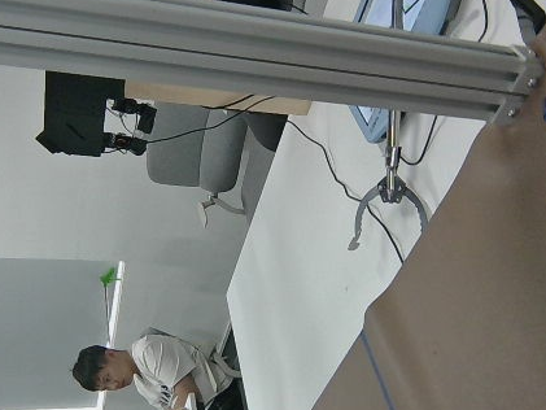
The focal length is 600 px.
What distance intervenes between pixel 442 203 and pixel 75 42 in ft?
1.403

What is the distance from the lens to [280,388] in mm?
1375

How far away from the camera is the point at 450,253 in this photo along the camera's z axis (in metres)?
0.658

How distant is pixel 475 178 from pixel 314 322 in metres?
0.666

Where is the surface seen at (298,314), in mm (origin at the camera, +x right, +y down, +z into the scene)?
(56, 238, 1303)

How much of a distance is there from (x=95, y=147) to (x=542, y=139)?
0.941 m

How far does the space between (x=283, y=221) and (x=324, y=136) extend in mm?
276

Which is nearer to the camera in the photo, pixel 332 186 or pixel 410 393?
pixel 410 393

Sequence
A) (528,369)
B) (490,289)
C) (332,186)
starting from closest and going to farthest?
(528,369), (490,289), (332,186)

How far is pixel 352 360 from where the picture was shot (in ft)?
2.791

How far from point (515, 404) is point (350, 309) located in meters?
0.532

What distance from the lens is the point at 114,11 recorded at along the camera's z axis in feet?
1.367

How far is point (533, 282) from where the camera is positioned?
0.547 metres

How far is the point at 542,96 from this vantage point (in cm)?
54.4

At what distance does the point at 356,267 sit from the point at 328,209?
0.529 feet

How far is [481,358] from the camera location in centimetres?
60.4

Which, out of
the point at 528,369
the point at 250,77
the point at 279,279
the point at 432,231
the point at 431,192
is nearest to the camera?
the point at 250,77

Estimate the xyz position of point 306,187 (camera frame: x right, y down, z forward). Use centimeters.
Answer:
(7.1, -3.7, 129.1)

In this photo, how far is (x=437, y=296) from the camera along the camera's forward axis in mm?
676

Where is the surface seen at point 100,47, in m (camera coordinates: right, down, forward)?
(-0.125, -0.114, 0.430)

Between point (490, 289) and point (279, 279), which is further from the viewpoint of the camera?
point (279, 279)

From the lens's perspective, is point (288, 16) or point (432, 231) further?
point (432, 231)

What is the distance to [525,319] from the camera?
1.813 feet
